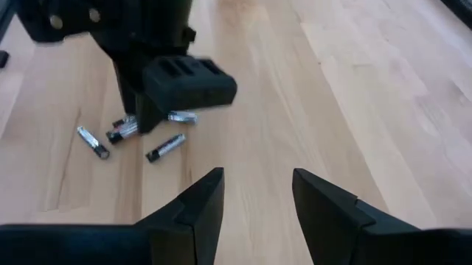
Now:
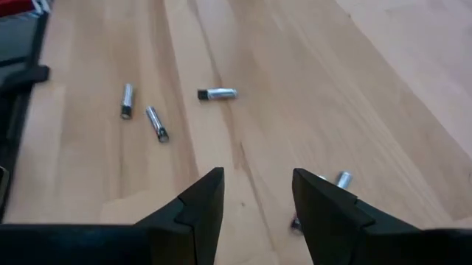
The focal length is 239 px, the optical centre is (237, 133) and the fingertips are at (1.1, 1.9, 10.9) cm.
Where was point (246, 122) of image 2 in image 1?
[200, 152]
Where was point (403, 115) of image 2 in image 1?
[346, 168]
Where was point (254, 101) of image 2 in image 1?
[212, 133]
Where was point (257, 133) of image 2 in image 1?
[207, 164]
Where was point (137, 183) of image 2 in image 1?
[76, 198]
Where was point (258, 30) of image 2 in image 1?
[233, 61]
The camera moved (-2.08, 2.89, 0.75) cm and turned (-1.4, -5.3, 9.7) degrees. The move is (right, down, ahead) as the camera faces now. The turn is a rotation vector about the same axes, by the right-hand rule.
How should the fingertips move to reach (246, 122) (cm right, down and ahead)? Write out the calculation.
Match in image 1: (200, 152)
Lens distortion: small
With the camera's turn undone = (200, 152) rotated by (1.4, 5.3, -9.7) degrees = (226, 150)
Shift in y = 150 − 122 = 28 px
Pixels from centre = 150 − 133 = 17 px
Depth = (focal length × move down − pixels from centre × move ahead) / shift = (239 × 2.89 − 17 × 0.75) / 28 = (690.71 − 12.75) / 28 = 677.96 / 28 = 24.2 cm
Right of the camera = (x − centre x) × depth / focal length = (246 − 237) × 24.2 / 239 = 0.9 cm
Down from the camera = (y − centre y) × depth / focal length = (122 − 133) × 24.2 / 239 = -1.1 cm
From the fingertips = (right, down, depth) − fingertips = (0.9, -1.1, 24.2) − (1.1, 1.9, 10.9) = (-0.2, -3.0, 13.3) cm
Between the fingers? no
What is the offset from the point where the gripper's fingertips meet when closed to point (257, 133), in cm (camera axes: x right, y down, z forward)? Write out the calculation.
Match in image 1: (207, 164)
Lens distortion: small
With the camera's turn undone = (207, 164) rotated by (1.4, 5.3, -9.7) degrees = (234, 161)
Shift in y = 161 − 133 = 28 px
Pixels from centre = 161 − 133 = 28 px
Depth = (focal length × move down − pixels from centre × move ahead) / shift = (239 × 2.89 − 28 × 0.75) / 28 = (690.71 − 21) / 28 = 669.71 / 28 = 23.9 cm
Right of the camera = (x − centre x) × depth / focal length = (257 − 237) × 23.9 / 239 = 2.0 cm
Down from the camera = (y − centre y) × depth / focal length = (133 − 133) × 23.9 / 239 = 0.0 cm
From the fingertips = (right, down, depth) − fingertips = (2.0, 0.0, 23.9) − (1.1, 1.9, 10.9) = (0.9, -1.9, 13.0) cm
Between the fingers? no
